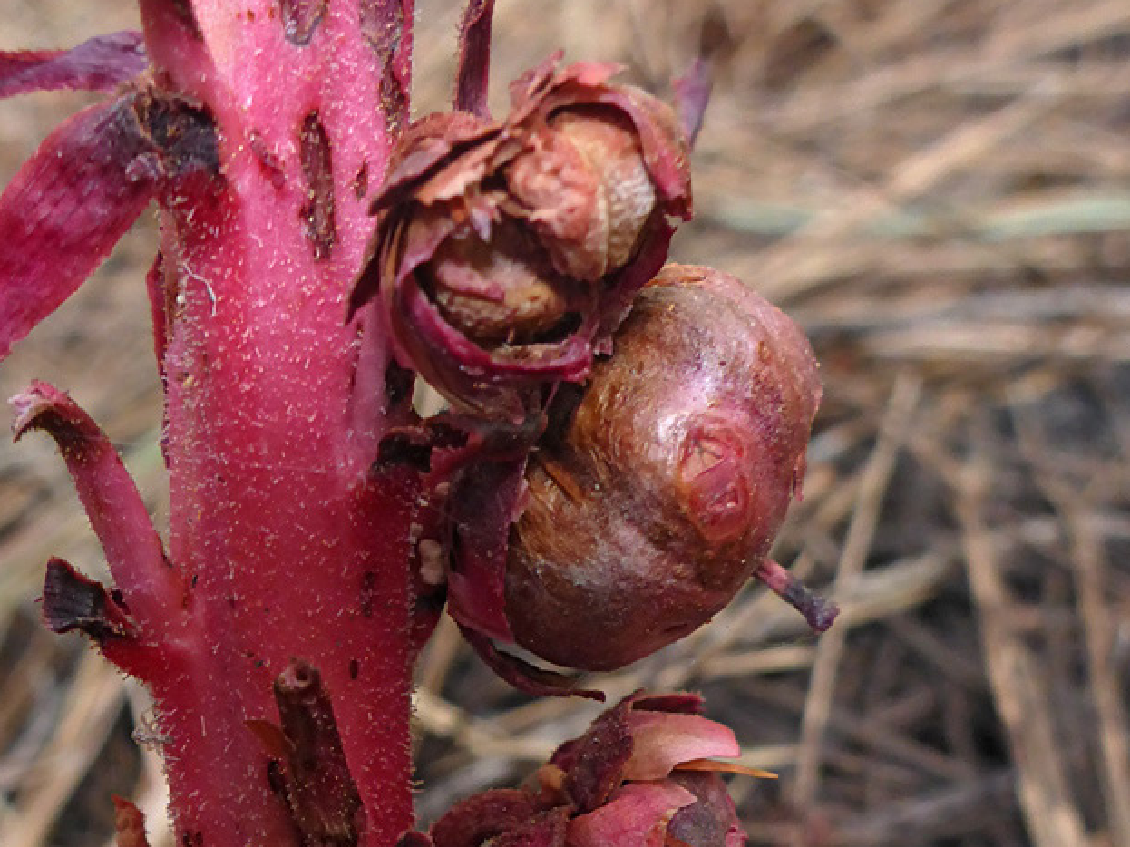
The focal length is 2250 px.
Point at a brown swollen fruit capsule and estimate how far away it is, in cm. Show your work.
Position in the image: (662, 476)
Edge pixels: (557, 662), (760, 300)
Size in pixels = √((760 − 557)² + (662 − 300)²) = 415 px
Actual size ≈ 1.6 cm
Depth = focal length × actual size ÷ size in pixels = 2250 × 1.6 ÷ 415 = 8.7 cm
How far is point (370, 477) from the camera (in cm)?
9.1
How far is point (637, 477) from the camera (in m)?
0.085
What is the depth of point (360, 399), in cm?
9.1
